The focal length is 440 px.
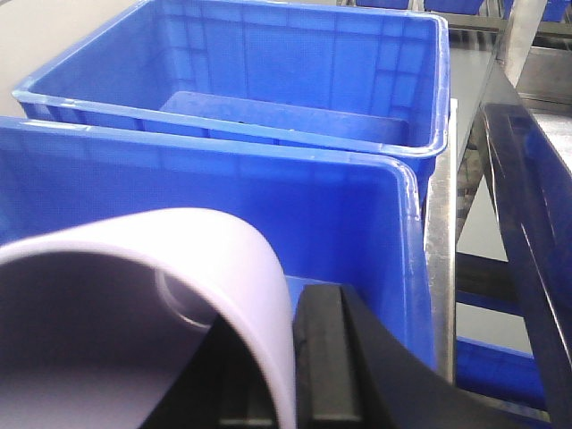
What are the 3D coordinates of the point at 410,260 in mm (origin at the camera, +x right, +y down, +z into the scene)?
(79, 39, 276)

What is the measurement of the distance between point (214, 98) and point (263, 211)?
1.255ft

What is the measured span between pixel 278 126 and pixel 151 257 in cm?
60.7

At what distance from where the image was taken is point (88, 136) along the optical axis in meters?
0.382

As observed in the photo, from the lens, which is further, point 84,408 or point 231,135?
point 231,135

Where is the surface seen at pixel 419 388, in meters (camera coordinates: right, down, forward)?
(0.022, 0.031, 0.071)

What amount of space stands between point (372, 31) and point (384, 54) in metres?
0.036

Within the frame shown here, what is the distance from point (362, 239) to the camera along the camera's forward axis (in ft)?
1.304

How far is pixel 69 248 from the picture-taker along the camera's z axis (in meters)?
0.076

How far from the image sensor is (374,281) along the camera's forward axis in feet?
1.271

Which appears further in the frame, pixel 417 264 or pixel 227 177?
pixel 227 177

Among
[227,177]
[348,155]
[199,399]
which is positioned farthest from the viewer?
[227,177]

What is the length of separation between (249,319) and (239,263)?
0.022 m

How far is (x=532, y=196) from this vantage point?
40.8 cm

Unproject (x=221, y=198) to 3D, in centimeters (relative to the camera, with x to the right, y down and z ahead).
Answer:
(-5.7, 0.1, 39.9)

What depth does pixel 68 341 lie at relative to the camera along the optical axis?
4.72 inches

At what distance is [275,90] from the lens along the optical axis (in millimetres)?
698

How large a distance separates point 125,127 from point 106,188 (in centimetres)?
6.1

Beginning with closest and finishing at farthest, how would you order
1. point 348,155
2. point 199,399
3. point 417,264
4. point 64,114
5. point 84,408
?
1. point 199,399
2. point 84,408
3. point 417,264
4. point 348,155
5. point 64,114

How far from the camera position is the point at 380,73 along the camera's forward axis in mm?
636

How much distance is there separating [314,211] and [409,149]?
9.6 cm

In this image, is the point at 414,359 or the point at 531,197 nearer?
the point at 414,359

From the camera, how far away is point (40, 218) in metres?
0.469
